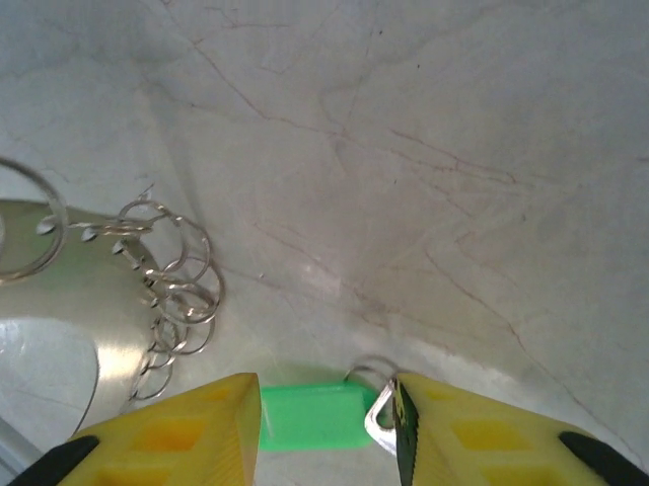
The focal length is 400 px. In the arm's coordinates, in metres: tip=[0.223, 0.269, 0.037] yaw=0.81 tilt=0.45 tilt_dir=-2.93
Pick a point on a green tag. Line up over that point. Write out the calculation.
Green tag: pixel (307, 417)
Where the gripper would land: (358, 345)
Offset right in the picture ≈ -0.014 m
Offset up in the picture ≈ -0.024 m
Picture right, in the arm's axes = (cos(yaw), sin(yaw)) = (cos(0.81), sin(0.81)) = (0.689, 0.724)
Picture up, in the arm's axes = (-sin(yaw), cos(yaw)) = (-0.724, 0.689)
Move = offset right · picture right + offset up · picture up = -0.014 · (0.689, 0.724) + (-0.024) · (-0.724, 0.689) = (0.008, -0.027) m
Target = tip + move = (0.223, 0.269) + (0.008, -0.027) = (0.231, 0.242) m
Distance to move = √(0.008² + (-0.027)²) = 0.028 m
Lined up before the move (within 0.02 m)? 0.028 ≥ 0.02, so no
